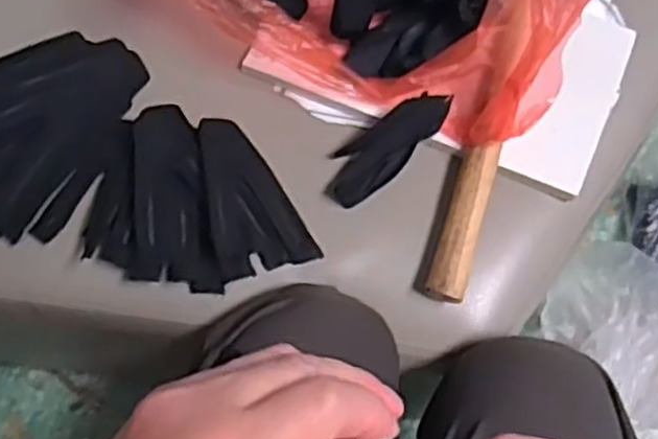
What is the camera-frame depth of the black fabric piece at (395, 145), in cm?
59.6
